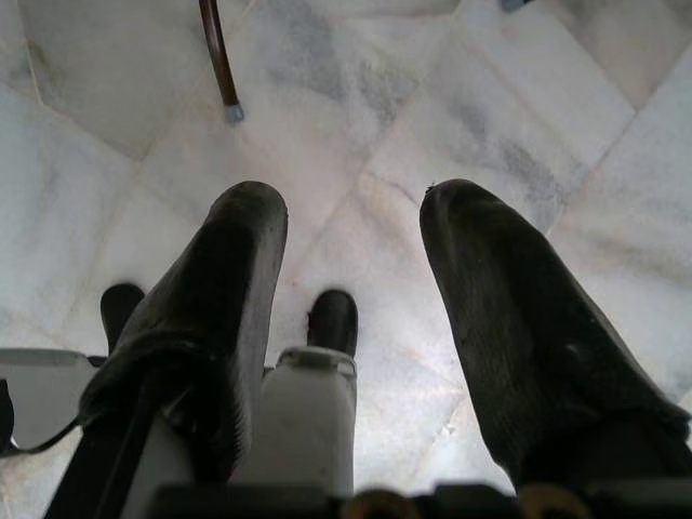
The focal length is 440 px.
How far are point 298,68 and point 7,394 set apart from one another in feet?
1.715

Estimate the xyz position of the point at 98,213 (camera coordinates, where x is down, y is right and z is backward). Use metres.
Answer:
(-0.053, -0.360, -0.638)

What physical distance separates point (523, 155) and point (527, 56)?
146 mm

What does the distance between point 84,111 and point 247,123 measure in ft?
0.778

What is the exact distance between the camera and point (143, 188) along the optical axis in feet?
2.093

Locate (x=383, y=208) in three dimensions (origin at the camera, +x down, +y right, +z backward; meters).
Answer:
(-0.062, 0.058, -0.644)

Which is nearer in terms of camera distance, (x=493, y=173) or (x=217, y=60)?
(x=217, y=60)

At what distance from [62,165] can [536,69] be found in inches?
28.19

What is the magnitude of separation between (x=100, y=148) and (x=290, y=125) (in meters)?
0.281

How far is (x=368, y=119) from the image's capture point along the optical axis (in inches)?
25.25

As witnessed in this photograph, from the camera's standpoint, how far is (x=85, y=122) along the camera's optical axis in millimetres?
635

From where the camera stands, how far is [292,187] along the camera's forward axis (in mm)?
642

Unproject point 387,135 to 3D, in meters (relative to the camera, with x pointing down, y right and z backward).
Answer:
(-0.169, 0.065, -0.642)

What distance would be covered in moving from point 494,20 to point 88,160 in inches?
24.99

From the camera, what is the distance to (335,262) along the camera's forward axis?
64.6cm

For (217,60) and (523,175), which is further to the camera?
(523,175)

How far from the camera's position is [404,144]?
64.2 cm

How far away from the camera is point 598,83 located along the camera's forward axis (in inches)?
25.54

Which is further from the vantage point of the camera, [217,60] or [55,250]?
[55,250]

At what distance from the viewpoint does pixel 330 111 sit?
641 mm

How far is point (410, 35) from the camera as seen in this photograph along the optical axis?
2.100 ft
